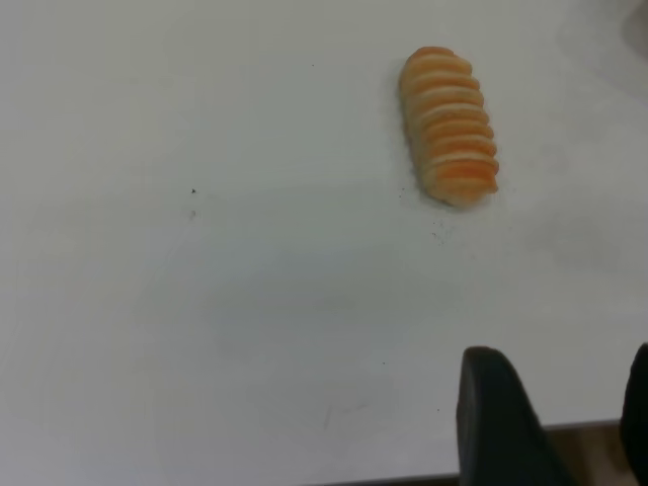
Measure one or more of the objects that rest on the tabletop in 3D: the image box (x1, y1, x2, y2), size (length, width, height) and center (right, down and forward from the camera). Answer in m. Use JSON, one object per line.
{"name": "orange bread roll", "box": [399, 48, 498, 207], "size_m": [0.141, 0.060, 0.043], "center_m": [0.099, -0.092, 0.504]}

